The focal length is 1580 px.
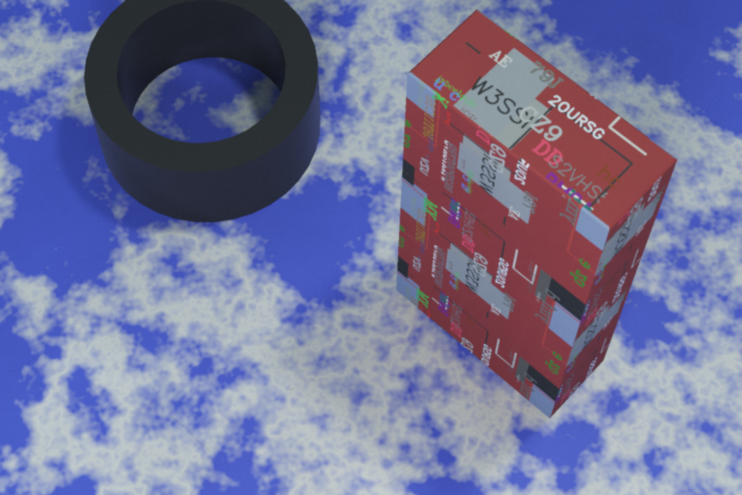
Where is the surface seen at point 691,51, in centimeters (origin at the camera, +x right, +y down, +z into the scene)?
(15.7, -9.6, 77.5)

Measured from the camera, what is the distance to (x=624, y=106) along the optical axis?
2.495 feet

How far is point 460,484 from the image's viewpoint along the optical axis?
26.62 inches

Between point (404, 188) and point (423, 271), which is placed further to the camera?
point (423, 271)

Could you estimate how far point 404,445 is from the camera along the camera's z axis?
68.4cm

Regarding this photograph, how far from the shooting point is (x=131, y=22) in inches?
28.44

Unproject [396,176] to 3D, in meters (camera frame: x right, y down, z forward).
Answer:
(0.012, -0.033, 0.743)

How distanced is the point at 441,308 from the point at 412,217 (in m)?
0.064

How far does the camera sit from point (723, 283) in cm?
71.9

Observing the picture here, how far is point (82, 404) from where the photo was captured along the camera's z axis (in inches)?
27.21

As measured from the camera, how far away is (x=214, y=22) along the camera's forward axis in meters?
0.744

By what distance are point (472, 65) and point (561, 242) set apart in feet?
0.229

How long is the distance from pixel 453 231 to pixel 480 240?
1.6cm

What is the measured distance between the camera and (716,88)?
76.5cm

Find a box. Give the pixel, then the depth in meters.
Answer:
[521,209], 0.564 meters

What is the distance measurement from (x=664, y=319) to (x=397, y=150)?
0.148m

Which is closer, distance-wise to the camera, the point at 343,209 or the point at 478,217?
the point at 478,217

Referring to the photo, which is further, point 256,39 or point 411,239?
point 256,39
